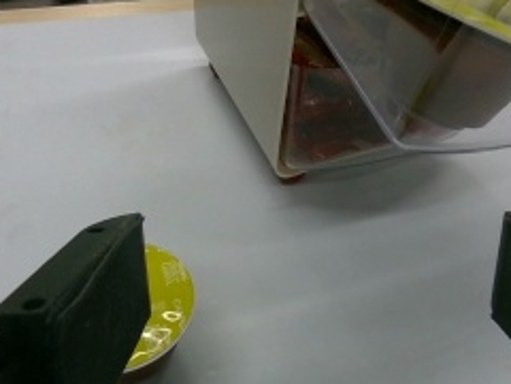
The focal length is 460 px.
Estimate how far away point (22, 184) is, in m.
0.247
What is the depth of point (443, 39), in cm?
12.5
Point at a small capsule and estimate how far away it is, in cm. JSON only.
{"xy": [162, 306], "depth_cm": 16.1}
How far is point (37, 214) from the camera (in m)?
0.233
